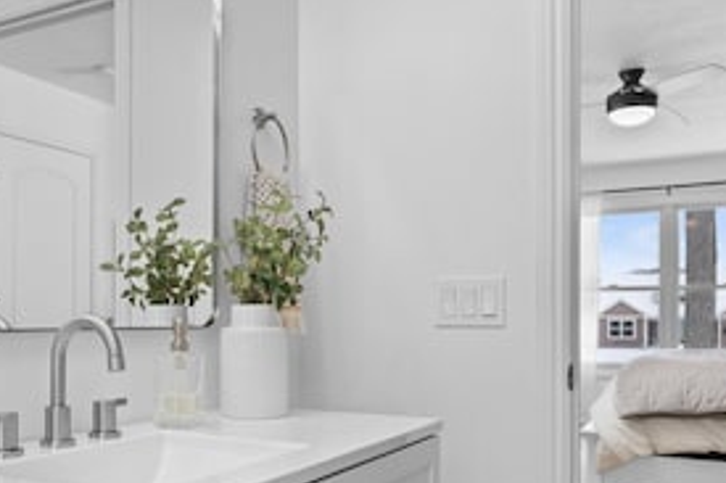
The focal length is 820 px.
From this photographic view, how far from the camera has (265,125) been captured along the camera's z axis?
81.8 inches

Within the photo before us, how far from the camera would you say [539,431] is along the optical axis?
1850mm

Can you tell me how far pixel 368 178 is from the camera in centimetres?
211

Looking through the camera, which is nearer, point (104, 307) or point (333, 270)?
point (104, 307)

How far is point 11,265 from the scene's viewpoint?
1.32m

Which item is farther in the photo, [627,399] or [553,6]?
[627,399]

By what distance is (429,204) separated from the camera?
2028 mm

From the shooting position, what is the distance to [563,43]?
1.90m

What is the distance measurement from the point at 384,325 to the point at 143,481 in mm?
856

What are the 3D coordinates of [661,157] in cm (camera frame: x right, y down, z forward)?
(249, -70, 746)

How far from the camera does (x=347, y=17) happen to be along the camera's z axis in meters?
2.17

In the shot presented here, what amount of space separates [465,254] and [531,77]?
419 mm

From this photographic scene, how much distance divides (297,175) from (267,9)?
16.8 inches

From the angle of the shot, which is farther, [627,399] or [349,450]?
[627,399]

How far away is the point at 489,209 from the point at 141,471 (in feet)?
3.32

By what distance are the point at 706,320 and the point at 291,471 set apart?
7.14 m

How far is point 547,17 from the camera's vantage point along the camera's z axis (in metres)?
1.90

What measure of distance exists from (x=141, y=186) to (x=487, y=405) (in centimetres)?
93

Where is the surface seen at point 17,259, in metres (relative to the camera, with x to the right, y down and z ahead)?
(-0.59, 0.03, 1.33)

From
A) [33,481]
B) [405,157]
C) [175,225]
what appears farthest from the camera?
[405,157]

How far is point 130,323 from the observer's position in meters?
1.59

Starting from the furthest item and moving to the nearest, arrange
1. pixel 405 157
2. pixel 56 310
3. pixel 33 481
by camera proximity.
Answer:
pixel 405 157 > pixel 56 310 > pixel 33 481

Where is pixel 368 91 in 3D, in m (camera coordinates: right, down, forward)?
(0.00, -0.38, 2.13)
